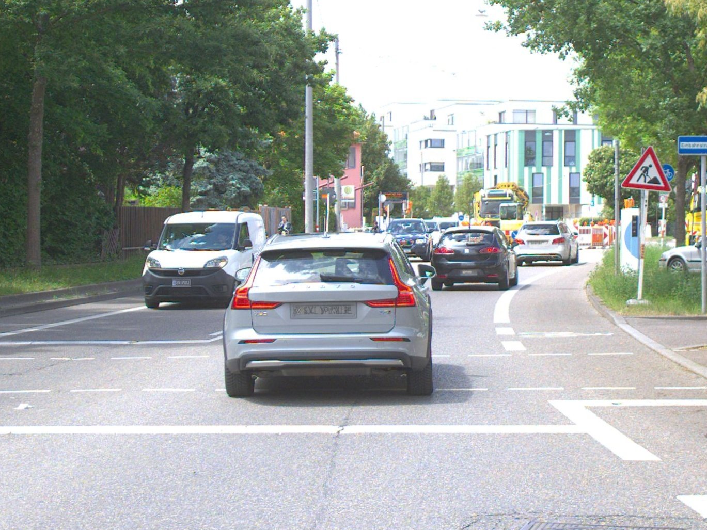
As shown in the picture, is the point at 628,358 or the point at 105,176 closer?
the point at 628,358

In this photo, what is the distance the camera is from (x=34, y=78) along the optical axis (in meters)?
41.9

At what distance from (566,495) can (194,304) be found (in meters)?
23.4

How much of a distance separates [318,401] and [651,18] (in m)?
14.7

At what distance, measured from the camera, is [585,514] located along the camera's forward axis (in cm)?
930

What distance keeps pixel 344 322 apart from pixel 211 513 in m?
5.58

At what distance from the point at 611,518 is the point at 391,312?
565cm

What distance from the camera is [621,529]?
29.9 ft

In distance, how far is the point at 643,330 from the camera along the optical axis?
24.6 m

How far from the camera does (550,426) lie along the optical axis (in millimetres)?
13525

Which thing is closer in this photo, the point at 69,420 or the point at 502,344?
the point at 69,420

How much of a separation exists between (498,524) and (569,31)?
20423 mm

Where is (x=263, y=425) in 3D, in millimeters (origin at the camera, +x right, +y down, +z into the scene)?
(-701, 1237, 13730)

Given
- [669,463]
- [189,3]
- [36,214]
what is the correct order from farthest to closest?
[36,214] > [189,3] > [669,463]

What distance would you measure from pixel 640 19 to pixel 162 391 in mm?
14229

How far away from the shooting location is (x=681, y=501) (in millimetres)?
9846

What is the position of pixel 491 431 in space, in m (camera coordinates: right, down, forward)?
(1.03, 1.23, 13.20)

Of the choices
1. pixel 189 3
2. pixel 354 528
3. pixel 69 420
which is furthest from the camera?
pixel 189 3

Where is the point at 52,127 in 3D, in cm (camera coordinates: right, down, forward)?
(-654, -298, 3827)

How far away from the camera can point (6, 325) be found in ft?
90.0

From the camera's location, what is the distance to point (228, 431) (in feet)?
43.6

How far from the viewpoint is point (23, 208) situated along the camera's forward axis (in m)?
45.7

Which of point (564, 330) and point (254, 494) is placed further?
point (564, 330)
